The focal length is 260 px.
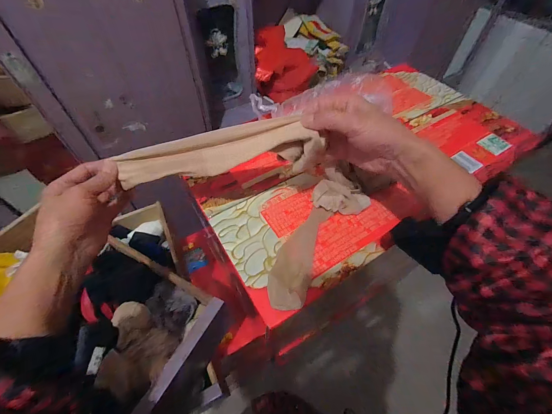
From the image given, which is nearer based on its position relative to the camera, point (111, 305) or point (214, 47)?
point (111, 305)

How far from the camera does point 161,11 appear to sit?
2.164 ft

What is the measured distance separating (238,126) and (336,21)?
4.388 feet

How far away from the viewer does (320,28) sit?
1.29 m

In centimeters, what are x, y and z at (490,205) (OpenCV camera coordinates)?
(19.4, -0.1, 23.8)

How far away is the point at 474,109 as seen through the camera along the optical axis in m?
0.55

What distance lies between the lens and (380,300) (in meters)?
1.18

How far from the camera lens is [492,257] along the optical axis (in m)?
0.24

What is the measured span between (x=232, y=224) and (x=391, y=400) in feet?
3.87

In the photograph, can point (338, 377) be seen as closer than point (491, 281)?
No

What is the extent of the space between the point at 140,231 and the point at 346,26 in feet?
4.39

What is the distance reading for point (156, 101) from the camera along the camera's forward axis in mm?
830

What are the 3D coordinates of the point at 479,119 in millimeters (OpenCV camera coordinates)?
(412, -176, 533)

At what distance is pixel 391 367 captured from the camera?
1125 mm

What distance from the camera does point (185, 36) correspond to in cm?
73.7

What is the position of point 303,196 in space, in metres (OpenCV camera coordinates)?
(0.042, -0.016, 0.404)

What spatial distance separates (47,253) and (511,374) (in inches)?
16.78

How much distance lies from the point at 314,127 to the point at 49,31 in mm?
664

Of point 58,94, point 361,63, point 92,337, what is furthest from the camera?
point 361,63

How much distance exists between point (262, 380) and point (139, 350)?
0.77m

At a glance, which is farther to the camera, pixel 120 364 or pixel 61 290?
pixel 120 364

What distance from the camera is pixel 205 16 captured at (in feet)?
2.94

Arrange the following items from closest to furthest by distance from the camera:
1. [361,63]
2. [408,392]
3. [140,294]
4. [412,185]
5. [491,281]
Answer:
[491,281] < [412,185] < [140,294] < [408,392] < [361,63]
